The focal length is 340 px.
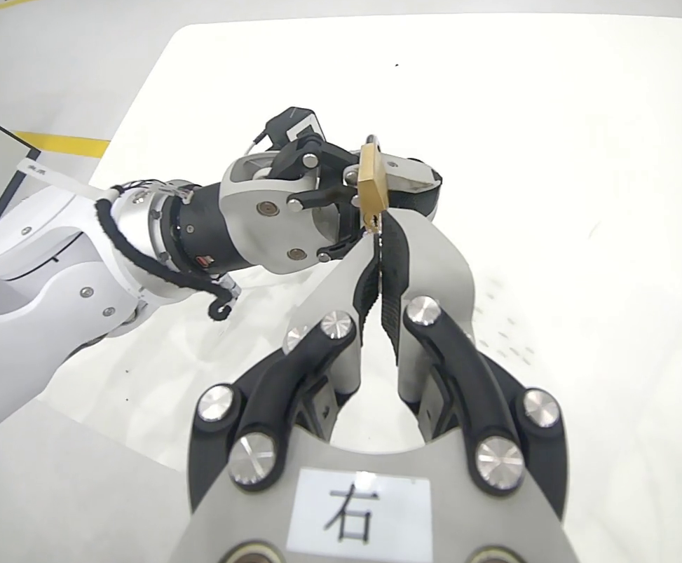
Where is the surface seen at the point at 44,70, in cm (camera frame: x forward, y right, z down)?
(207.0, -200.5, -139.6)

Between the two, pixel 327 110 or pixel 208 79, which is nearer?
pixel 327 110

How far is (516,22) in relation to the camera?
35.1cm

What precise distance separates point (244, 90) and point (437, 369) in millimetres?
494

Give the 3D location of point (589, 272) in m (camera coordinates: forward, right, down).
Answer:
(0.276, 0.217, -0.007)

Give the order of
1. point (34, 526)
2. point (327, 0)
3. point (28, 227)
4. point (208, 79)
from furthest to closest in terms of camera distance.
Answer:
point (327, 0) > point (34, 526) > point (208, 79) > point (28, 227)

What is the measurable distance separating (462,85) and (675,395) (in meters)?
0.35

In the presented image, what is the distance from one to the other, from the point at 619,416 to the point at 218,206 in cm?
32.5

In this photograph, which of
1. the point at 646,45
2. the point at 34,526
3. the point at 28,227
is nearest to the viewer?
the point at 28,227

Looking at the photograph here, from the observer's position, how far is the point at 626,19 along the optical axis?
313 millimetres

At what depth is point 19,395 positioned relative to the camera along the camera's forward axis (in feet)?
0.67

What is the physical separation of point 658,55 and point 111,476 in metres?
1.70

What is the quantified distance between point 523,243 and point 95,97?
7.844 ft

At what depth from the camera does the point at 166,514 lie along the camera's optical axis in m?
1.14

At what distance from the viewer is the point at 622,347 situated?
0.846ft

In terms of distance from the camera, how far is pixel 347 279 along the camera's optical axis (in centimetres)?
10.8

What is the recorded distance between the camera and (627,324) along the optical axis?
26.0 centimetres

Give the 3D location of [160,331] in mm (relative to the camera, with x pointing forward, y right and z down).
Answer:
(396, -202, 56)

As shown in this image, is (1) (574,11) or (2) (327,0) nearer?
(1) (574,11)

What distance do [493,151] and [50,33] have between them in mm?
3427

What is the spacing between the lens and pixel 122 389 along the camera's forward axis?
15.56 inches

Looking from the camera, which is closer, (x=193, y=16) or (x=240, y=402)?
(x=240, y=402)

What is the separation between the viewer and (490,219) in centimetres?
31.1
